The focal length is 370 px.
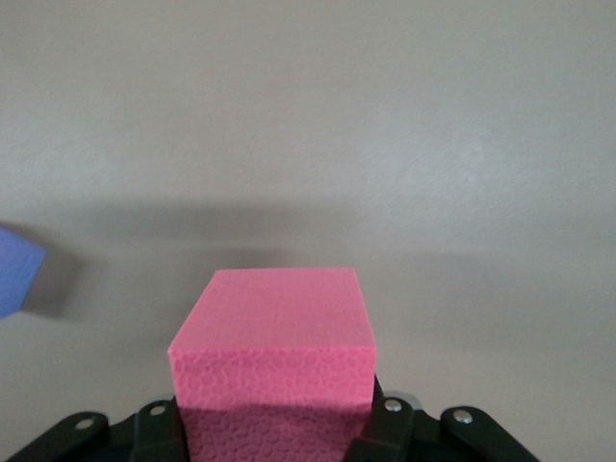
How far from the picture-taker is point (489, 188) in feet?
0.951

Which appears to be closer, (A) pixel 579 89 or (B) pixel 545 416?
(A) pixel 579 89

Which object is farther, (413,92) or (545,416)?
(545,416)

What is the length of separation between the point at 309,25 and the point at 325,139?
86mm

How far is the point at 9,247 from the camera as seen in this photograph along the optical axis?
0.286 meters

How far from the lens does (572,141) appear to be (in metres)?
0.284

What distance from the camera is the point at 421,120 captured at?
0.938 feet

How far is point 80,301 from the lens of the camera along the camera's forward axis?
30.8 cm

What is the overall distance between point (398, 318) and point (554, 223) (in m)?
0.143

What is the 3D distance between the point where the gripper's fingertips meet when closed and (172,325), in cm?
17.9

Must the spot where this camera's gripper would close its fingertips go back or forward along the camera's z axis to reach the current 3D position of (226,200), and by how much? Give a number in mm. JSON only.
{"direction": "forward", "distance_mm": 133}

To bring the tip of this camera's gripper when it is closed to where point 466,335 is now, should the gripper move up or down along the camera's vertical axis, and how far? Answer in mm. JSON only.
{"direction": "down", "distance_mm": 24}

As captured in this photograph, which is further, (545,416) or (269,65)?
(545,416)

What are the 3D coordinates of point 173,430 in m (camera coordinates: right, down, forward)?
(-0.037, 0.054, 0.100)

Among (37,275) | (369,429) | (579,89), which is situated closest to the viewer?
(369,429)

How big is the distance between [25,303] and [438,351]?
13.65 inches

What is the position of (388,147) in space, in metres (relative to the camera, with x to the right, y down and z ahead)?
(0.061, -0.066, 0.289)

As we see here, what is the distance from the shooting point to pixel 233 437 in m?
0.114

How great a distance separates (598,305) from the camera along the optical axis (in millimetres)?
297

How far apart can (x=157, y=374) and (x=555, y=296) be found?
1.099 ft

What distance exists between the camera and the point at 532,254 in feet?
0.966

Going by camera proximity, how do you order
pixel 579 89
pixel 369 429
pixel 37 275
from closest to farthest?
pixel 369 429
pixel 579 89
pixel 37 275

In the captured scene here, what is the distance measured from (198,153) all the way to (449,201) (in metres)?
0.201

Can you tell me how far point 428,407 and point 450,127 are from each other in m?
0.229

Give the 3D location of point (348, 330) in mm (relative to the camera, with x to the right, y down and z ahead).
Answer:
(12, 31, 116)

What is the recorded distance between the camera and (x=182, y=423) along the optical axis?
4.44 inches

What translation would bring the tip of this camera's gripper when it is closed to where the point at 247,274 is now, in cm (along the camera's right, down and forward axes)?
(-1.6, -4.1, -0.1)
